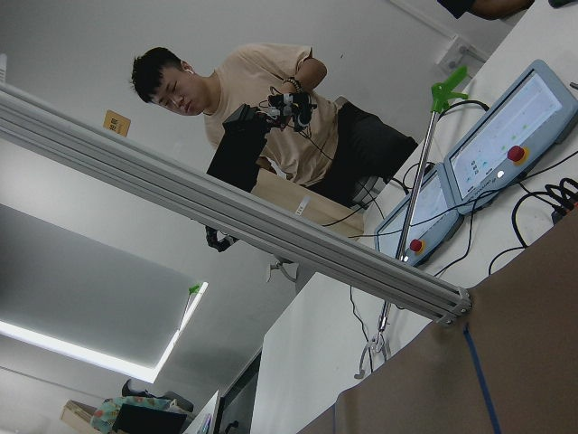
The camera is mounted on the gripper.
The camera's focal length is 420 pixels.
how far between the surface at (163, 102) and the surface at (373, 103)
=> 1.34 m
Estimate depth: the surface at (163, 102).
=> 1.55 m
Okay, the surface at (352, 45) versus the surface at (359, 348): which one's closer to the camera?
=> The surface at (359, 348)
What's the camera's distance to the surface at (265, 14)?
=> 2.20 m
Is the surface at (373, 103) out past 1 m from the camera? True or false?
=> True
